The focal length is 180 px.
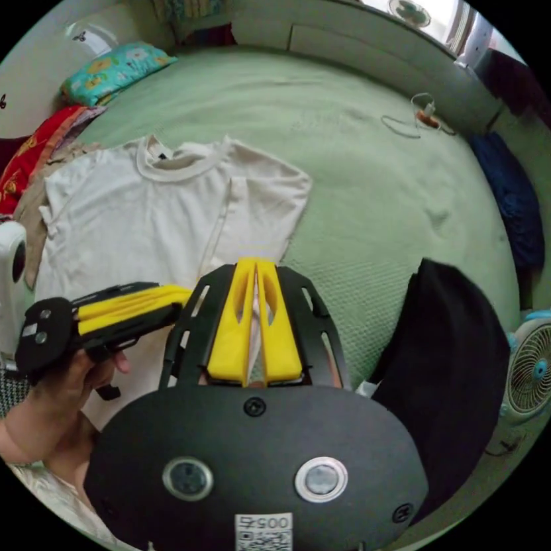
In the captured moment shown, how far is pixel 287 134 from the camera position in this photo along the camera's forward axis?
36.1 centimetres

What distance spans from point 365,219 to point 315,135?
0.258 metres

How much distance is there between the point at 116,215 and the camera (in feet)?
0.890

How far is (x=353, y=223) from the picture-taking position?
30.8cm

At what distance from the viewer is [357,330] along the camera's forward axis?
0.258m

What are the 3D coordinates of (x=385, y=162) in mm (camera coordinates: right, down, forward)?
(292, -284, 378)

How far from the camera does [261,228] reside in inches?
11.54

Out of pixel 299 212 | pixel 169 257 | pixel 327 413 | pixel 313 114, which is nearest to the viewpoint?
pixel 327 413

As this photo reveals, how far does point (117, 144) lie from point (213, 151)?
0.336m

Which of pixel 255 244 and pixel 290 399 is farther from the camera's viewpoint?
pixel 255 244

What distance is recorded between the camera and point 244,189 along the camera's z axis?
30.0cm

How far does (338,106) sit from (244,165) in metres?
0.483

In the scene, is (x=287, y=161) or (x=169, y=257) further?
(x=287, y=161)

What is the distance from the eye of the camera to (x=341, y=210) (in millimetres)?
313

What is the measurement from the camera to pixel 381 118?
467mm

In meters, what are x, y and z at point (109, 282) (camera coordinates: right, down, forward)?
(-0.292, 0.017, 0.245)

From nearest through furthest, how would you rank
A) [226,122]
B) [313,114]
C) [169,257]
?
[169,257]
[226,122]
[313,114]

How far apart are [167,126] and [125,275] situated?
0.410 metres

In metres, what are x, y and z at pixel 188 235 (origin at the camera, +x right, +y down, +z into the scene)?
(-0.143, -0.065, 0.279)

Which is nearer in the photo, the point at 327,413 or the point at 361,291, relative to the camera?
the point at 327,413

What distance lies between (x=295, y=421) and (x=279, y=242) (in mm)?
262

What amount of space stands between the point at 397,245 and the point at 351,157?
232 mm

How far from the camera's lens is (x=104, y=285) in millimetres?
243
